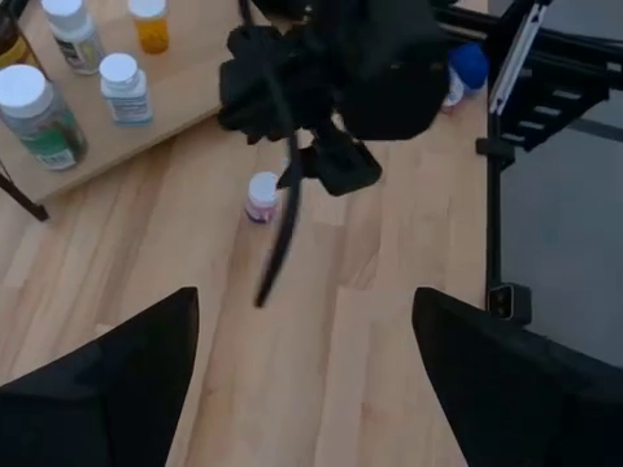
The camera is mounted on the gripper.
Question: If I tell someone standing where the camera is to look right of the white-capped bottle at pixel x=125, y=95 to find the cap at pixel x=21, y=91, is that correct advice? Return JSON.
Answer: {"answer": "no"}

Question: Cutting the print down the middle and keeping only the right piece, would you still have most of the white-capped bottle at pixel x=125, y=95? Return JSON.
Answer: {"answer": "no"}

Question: If the robot turns its camera a little to the right, does the cap at pixel x=21, y=91 move toward the middle of the view? Return JSON.
Answer: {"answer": "no"}

